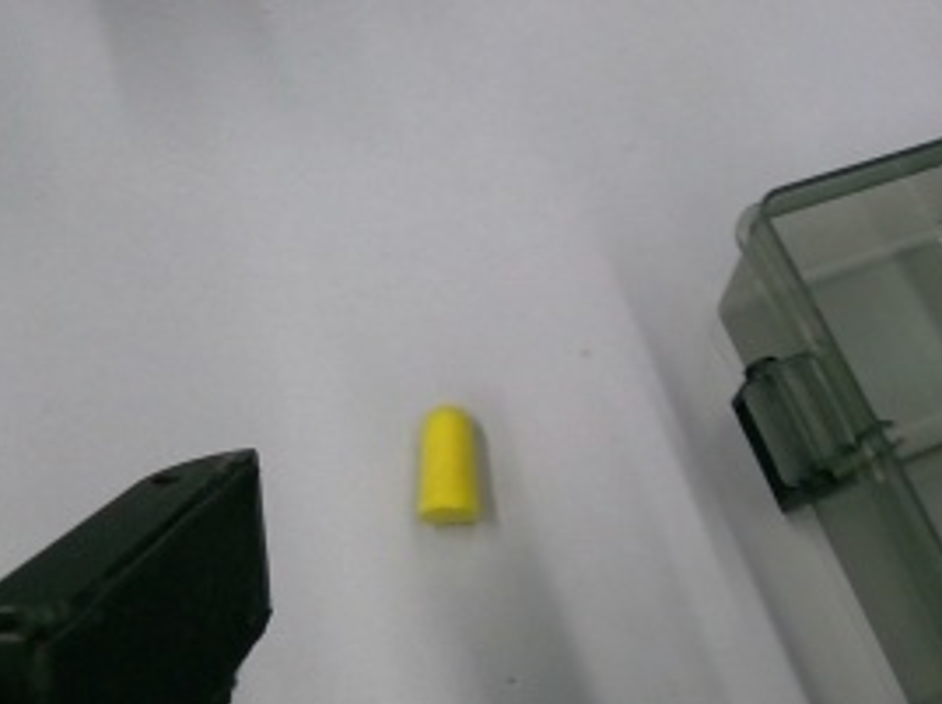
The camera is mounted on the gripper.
* **the yellow cylinder near (x=449, y=464) width (real) (inches):** 0.4
* **the box near (x=842, y=299) distance from viewpoint (inches):** 7.0
* **real length of the yellow cylinder near (x=449, y=464) (inches):** 1.0
